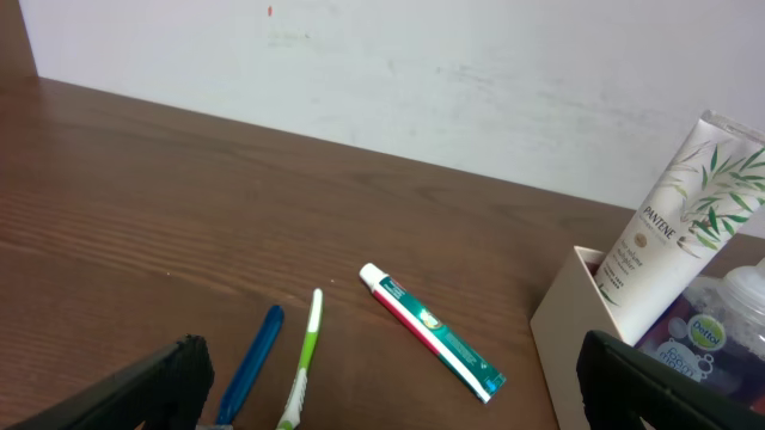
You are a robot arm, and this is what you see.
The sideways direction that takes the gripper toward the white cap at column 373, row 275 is left.
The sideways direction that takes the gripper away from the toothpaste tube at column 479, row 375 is left.
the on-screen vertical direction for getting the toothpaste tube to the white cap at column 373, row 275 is up
